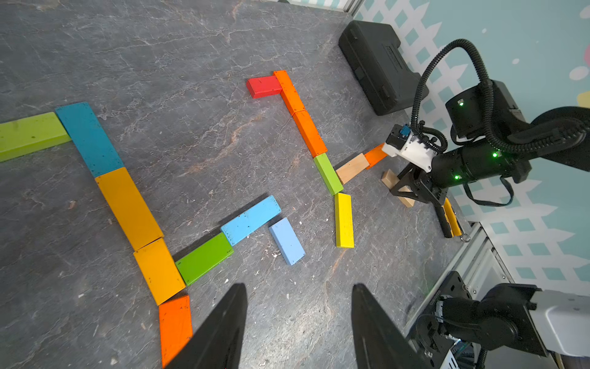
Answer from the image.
1. Report fingertip-to-slate-blue block near x=78, y=119 range.
Options: 18.4cm | 31.3cm
31.3cm
2. Am I to the right of the light-blue block near x=240, y=227, meaning I should slide left?
Options: Yes | No
Yes
3. does the tool need to go right to center on the yellow block near x=123, y=197
Options: Yes | No
No
4. Would the gripper have to move left or right to meet the green block near x=212, y=252?
Options: left | right
left
5. Question for the scene: gripper goes 30cm ahead in its facing direction — is the light-blue block near x=240, y=227 still beyond it?
Options: Yes | No
No
